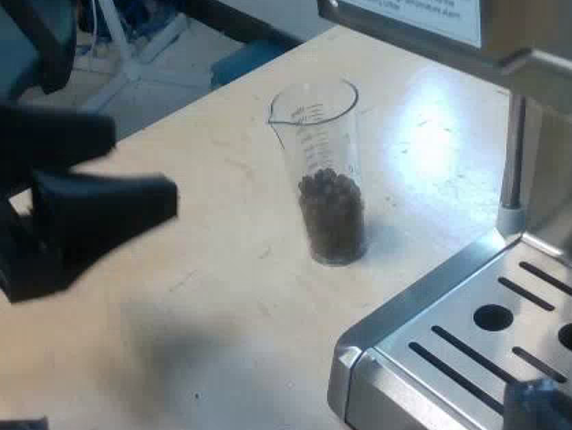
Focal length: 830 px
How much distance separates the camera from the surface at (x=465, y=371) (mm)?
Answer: 392
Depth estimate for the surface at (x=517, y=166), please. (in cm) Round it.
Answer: 41
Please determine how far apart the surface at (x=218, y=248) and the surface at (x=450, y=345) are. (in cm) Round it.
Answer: 22
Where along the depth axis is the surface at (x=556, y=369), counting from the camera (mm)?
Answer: 386
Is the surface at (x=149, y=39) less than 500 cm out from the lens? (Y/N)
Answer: Y
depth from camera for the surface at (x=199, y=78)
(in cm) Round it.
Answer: 241
